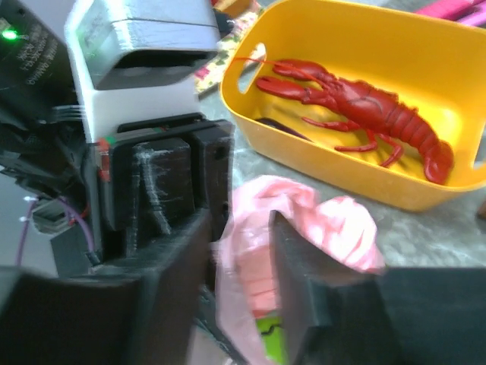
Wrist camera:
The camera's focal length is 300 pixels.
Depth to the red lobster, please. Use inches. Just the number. 14.5
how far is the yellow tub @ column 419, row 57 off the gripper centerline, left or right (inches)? 9.0 right
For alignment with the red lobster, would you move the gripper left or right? right
